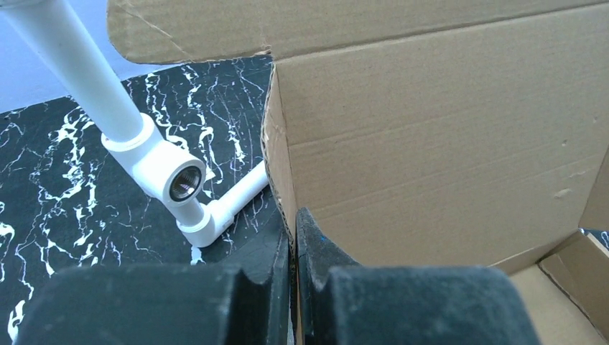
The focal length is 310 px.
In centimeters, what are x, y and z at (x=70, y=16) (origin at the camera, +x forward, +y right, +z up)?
(14.4, -10.7, 7.5)

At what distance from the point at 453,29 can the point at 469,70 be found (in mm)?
25

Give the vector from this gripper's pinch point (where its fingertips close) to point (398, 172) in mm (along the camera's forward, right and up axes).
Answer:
(29, 59, 19)

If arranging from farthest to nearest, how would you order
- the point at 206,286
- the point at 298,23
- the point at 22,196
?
1. the point at 22,196
2. the point at 298,23
3. the point at 206,286

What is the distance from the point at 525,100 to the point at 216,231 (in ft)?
0.925

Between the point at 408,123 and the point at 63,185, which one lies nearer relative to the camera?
the point at 408,123

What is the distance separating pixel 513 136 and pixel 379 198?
95mm

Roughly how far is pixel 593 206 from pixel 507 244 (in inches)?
3.03

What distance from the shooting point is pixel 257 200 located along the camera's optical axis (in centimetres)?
37.1

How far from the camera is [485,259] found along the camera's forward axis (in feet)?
0.816

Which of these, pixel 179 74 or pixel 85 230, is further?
pixel 179 74

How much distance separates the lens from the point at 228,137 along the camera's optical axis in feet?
1.419

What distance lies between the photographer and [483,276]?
3.3 cm

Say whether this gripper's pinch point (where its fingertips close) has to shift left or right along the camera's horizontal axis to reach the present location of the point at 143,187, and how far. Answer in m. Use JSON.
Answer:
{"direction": "left", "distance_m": 0.102}

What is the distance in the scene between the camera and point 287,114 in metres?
0.138

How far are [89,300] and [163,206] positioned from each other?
0.370 metres

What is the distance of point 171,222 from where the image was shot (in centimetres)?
35.9

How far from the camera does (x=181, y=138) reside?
1.431ft

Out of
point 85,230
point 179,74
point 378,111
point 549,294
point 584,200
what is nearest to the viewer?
point 378,111

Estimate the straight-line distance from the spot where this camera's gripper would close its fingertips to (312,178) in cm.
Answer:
2.1

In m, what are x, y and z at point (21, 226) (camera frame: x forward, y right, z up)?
(0.362, -0.327, -0.060)

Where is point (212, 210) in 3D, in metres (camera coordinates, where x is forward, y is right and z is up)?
(0.326, -0.091, -0.036)

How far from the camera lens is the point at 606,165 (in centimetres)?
23.1

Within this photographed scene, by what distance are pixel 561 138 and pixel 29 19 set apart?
300 mm

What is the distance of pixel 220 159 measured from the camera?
0.409 m

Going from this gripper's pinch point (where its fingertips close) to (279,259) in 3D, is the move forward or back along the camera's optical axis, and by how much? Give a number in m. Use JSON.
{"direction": "back", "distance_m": 0.066}

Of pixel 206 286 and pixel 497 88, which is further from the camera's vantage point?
pixel 497 88
